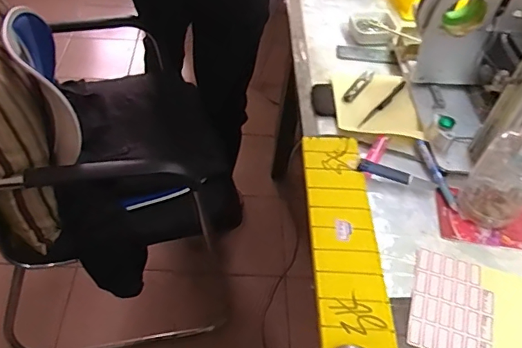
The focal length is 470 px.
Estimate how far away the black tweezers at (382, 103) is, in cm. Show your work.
Edge pixels: (359, 128), (406, 81)
True size parallel to the image plane ≈ 10.6 cm
Apparent size = √((406 − 359)² + (128 − 81)²) = 66 px
Distance = focal length × true size ÷ apparent size = 470 × 10.6 ÷ 66 = 75.5 cm
